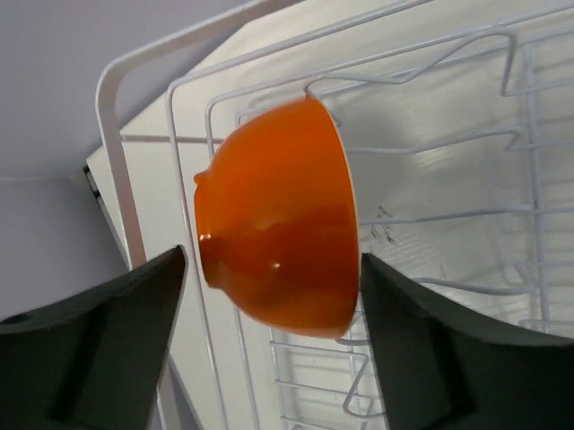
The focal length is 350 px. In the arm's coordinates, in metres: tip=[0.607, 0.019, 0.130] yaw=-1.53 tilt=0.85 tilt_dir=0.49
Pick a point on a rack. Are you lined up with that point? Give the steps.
Rack: at (499, 39)
Going straight down, the gripper lands at: (271, 258)
Error right in the picture ≈ 0.084 m
Error up in the picture ≈ 0.109 m
Picture right, in the arm's axes = (cos(yaw), sin(yaw)) = (cos(-1.53), sin(-1.53)) = (0.041, -0.999)
Picture up, in the arm's axes = (-sin(yaw), cos(yaw)) = (0.999, 0.041)
Move = error right · picture right + error up · picture up = 0.084 · (0.041, -0.999) + 0.109 · (0.999, 0.041) = (0.112, -0.079) m
Goal = tip + move = (0.607, 0.019) + (0.112, -0.079) = (0.719, -0.060) m
Distance to move = √(0.112² + (-0.079)²) = 0.137 m
Lined up (within 0.02 m)? 0.137 ≥ 0.02, so no
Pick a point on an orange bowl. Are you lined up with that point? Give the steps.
Orange bowl: at (275, 212)
Going straight down, the gripper lands at: (271, 258)
Error right in the picture ≈ 0.012 m
Error up in the picture ≈ 0.023 m
Picture right, in the arm's axes = (cos(yaw), sin(yaw)) = (cos(-1.53), sin(-1.53)) = (0.041, -0.999)
Picture up, in the arm's axes = (-sin(yaw), cos(yaw)) = (0.999, 0.041)
Move = error right · picture right + error up · picture up = 0.012 · (0.041, -0.999) + 0.023 · (0.999, 0.041) = (0.023, -0.011) m
Goal = tip + move = (0.607, 0.019) + (0.023, -0.011) = (0.630, 0.008) m
Distance to move = √(0.023² + (-0.011)²) = 0.025 m
Lined up (within 0.02 m)? 0.025 ≥ 0.02, so no
